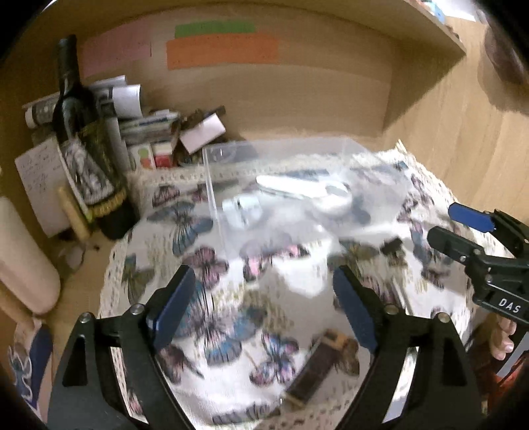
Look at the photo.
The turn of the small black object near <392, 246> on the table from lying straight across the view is 16 degrees.
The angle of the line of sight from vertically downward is 48 degrees.
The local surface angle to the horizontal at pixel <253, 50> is 89 degrees.
